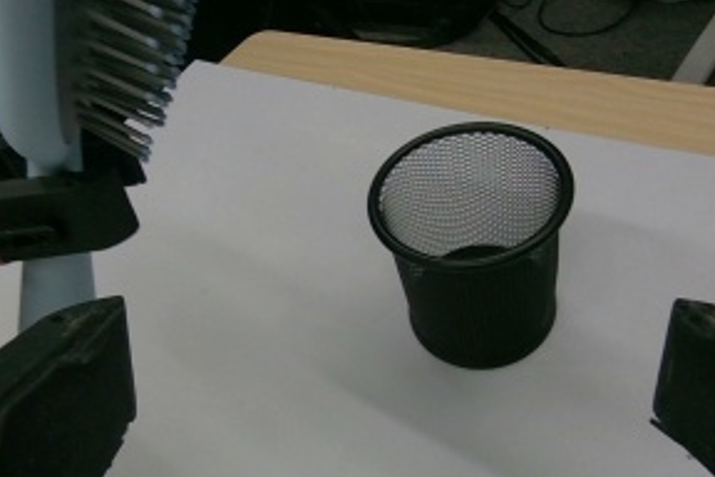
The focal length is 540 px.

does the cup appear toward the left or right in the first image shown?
right

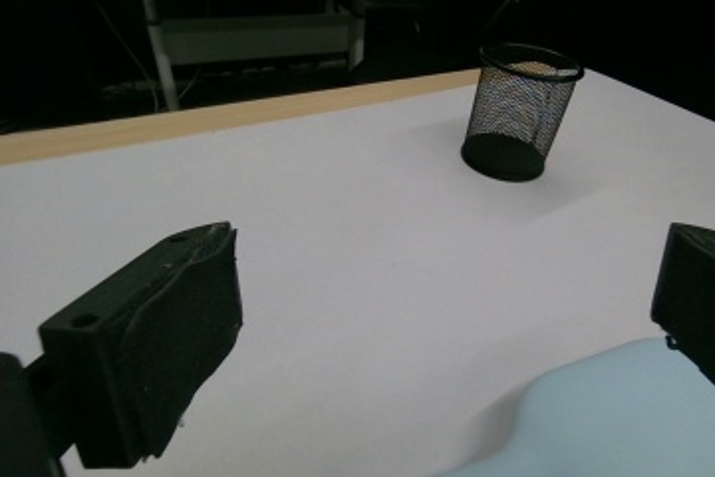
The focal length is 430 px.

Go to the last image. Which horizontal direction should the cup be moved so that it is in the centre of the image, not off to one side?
left

